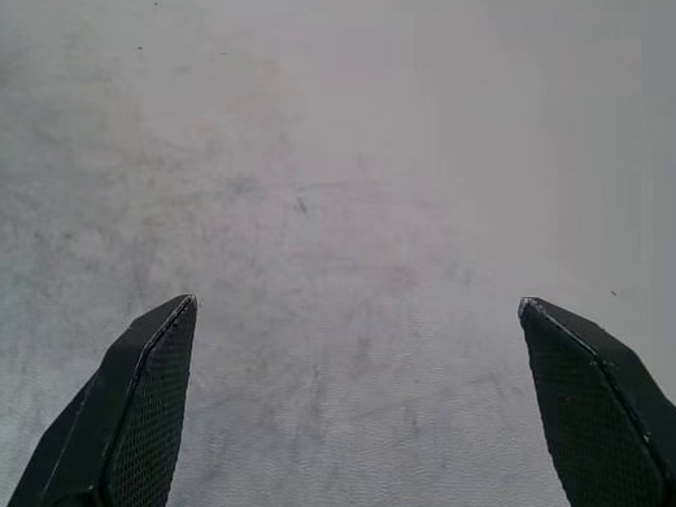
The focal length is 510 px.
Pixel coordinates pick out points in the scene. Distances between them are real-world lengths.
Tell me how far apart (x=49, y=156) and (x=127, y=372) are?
140mm

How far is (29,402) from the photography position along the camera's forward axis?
0.136m

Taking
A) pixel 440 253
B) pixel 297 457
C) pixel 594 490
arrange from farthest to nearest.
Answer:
pixel 440 253
pixel 297 457
pixel 594 490

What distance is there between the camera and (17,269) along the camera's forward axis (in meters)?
0.156

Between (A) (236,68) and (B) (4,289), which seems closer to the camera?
(B) (4,289)

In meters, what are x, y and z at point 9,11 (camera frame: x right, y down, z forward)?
(-0.150, -0.111, 0.221)

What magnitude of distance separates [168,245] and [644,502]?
0.481 feet

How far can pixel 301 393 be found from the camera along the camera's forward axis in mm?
159

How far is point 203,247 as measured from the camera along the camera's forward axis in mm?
177

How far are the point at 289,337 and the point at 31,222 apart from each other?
95 millimetres

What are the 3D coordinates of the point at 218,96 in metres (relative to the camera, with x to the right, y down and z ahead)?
(-0.051, -0.068, 0.218)

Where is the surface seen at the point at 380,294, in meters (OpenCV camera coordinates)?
(0.015, 0.014, 0.182)

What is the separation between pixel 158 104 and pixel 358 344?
0.128 meters

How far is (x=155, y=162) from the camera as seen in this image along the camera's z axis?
0.191 meters

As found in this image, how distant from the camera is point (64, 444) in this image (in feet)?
0.214

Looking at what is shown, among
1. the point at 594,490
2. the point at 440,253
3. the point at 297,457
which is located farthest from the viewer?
the point at 440,253

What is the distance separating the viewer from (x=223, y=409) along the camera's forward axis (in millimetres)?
151

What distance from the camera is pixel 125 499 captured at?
0.221 ft

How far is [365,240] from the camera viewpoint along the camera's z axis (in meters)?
0.193

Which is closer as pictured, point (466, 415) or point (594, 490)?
point (594, 490)

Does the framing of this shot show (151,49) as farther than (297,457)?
Yes

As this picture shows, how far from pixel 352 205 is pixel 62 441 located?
0.148m

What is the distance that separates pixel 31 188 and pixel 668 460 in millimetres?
188
